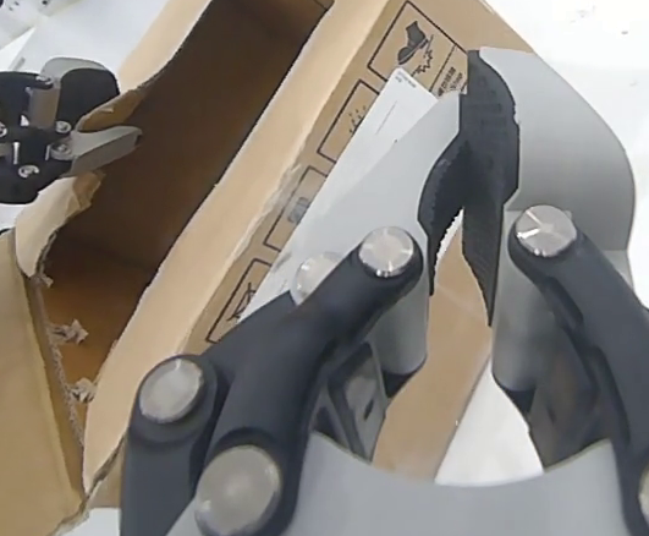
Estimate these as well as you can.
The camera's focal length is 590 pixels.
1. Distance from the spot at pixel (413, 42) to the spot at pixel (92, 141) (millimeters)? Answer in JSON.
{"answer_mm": 230}
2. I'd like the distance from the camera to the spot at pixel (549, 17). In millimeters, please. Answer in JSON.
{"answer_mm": 360}
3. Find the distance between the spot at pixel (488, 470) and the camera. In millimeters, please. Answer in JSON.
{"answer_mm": 293}
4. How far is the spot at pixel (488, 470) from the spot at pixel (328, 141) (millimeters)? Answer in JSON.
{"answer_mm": 173}
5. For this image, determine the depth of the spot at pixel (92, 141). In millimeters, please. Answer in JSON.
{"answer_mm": 382}
